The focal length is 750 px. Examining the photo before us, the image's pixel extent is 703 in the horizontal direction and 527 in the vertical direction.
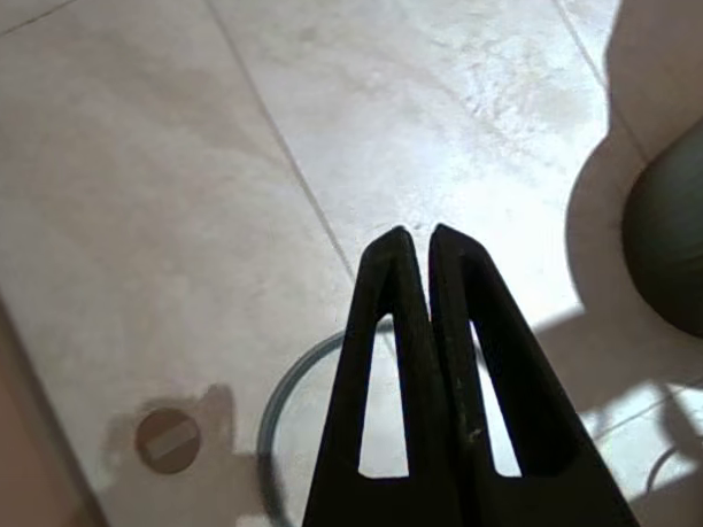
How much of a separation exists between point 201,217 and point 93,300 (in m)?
0.128

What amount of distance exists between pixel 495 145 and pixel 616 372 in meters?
0.246

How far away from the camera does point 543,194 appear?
2.404ft

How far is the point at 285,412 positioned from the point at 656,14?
21.16 inches

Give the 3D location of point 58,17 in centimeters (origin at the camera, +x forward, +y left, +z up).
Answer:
(75.2, 29.1, 24.2)

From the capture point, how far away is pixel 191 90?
74.4 centimetres

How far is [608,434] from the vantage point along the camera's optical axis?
0.700 meters

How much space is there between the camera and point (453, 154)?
0.738 meters

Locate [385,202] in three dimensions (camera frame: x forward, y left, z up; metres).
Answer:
(0.730, -0.031, 0.057)

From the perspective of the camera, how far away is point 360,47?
753 mm

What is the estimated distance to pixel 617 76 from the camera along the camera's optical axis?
29.55 inches

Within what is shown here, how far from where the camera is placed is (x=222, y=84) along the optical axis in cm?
74.5

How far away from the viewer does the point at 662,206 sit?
2.003ft

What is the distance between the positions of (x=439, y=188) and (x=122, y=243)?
307mm

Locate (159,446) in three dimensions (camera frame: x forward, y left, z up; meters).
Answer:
(0.693, 0.179, -0.170)

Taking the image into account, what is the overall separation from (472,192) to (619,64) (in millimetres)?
198

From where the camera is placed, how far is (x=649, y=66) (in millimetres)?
752

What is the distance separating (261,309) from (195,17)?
0.298 metres
